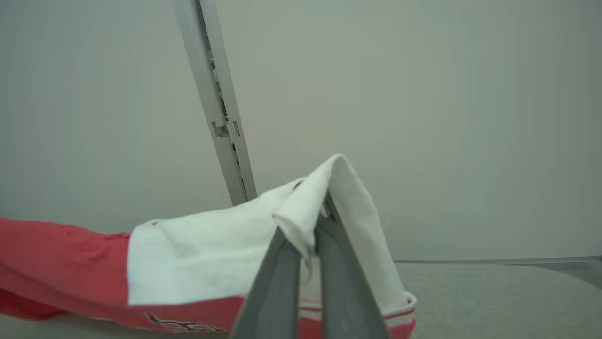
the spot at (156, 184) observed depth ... 24.3 in
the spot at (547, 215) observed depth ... 20.1 in
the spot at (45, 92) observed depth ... 21.8 in
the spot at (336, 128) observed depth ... 19.4 in
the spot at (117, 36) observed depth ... 19.0 in
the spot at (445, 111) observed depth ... 17.9 in
